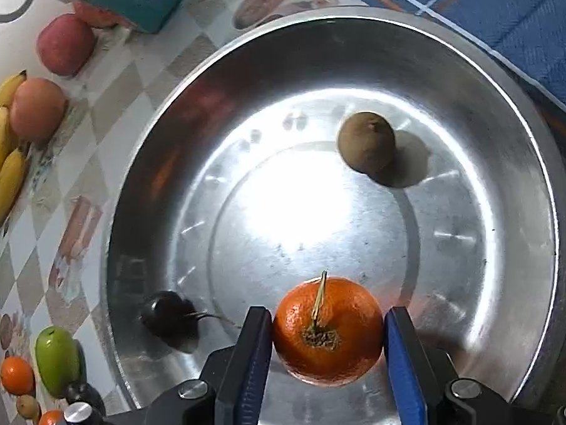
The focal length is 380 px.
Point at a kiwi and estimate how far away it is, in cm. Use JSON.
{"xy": [365, 143], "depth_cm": 15.8}
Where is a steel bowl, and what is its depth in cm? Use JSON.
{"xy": [240, 199], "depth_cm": 20.6}
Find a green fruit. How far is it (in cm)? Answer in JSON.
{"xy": [56, 352], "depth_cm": 21.9}
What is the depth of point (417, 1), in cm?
18.9
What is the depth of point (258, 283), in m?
0.189
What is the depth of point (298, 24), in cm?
17.7
